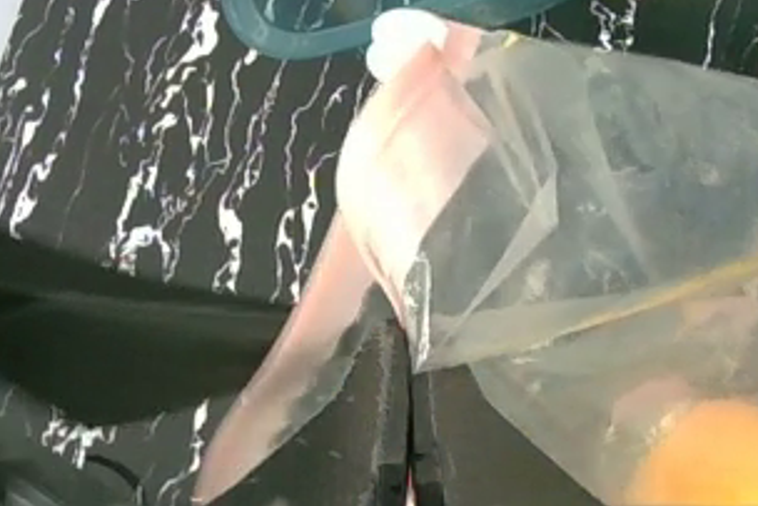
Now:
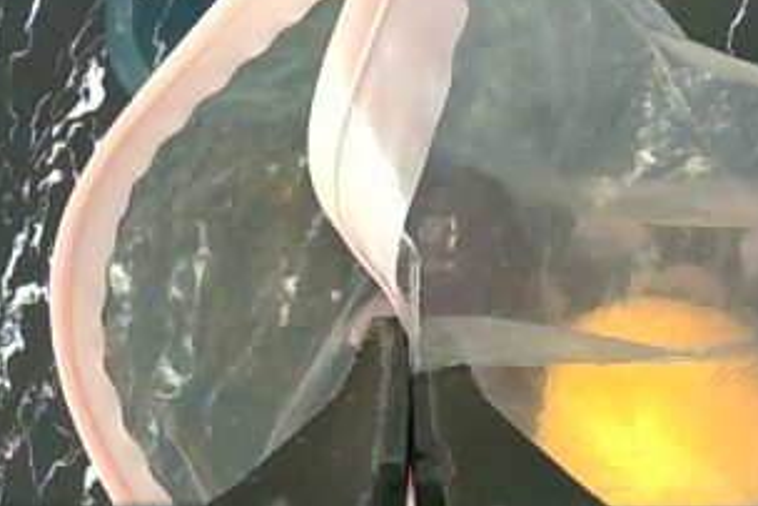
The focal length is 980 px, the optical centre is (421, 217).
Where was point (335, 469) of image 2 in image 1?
on the gripper
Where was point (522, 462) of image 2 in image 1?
on the gripper
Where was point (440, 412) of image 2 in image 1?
on the gripper
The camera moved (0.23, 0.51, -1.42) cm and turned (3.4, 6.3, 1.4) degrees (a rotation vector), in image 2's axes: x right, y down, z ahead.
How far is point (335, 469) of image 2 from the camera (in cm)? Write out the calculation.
Match in image 1: it moves with the camera, so can't triangulate
Depth ≈ 9.0 cm
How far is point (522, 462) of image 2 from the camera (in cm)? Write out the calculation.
Match in image 1: it moves with the camera, so can't triangulate
Depth ≈ 9.1 cm
